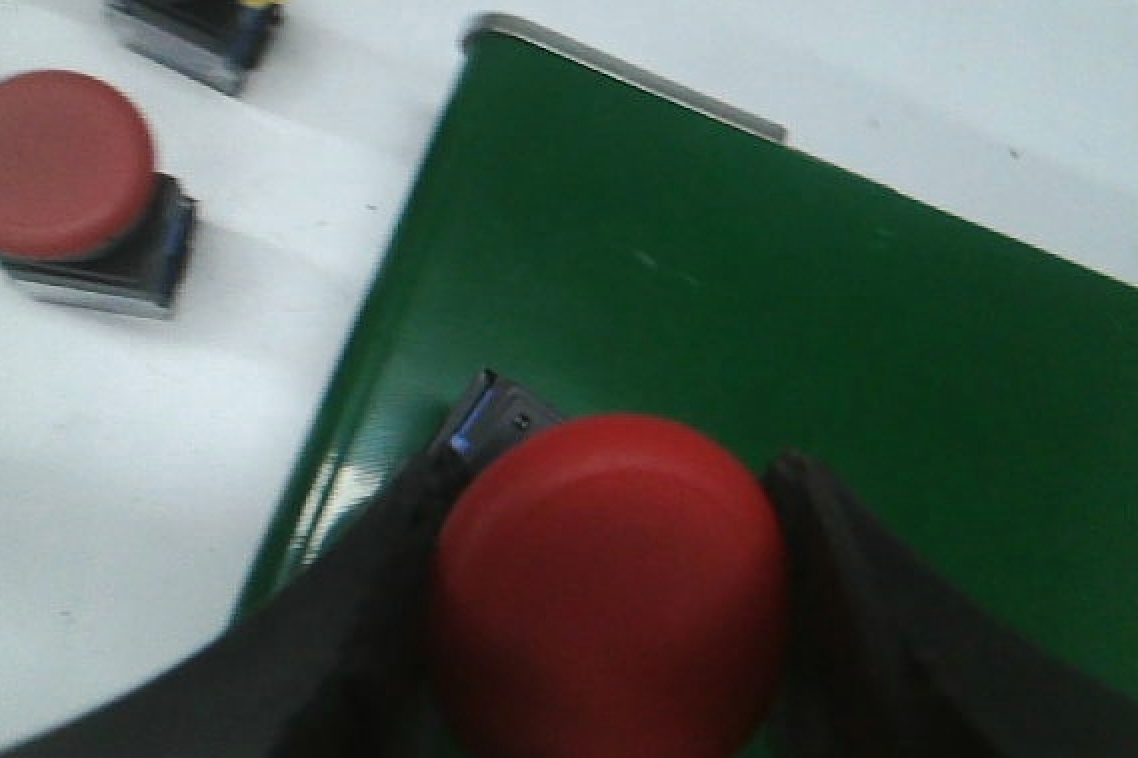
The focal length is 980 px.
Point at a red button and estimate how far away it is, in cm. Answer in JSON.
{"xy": [61, 145], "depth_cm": 18.9}
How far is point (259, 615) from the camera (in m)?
0.09
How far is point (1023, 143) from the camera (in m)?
0.35
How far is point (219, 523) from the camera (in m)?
0.25
